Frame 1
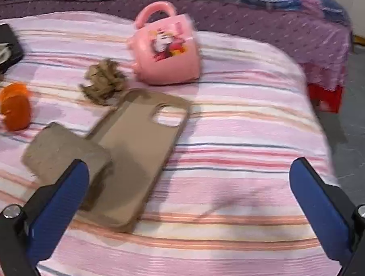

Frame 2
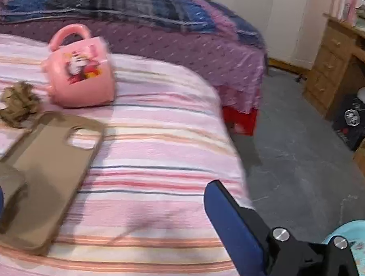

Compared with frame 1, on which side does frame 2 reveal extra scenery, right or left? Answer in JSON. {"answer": "right"}
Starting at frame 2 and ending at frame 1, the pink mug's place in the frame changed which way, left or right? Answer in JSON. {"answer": "right"}
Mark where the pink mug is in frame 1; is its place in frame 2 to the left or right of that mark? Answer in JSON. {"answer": "left"}
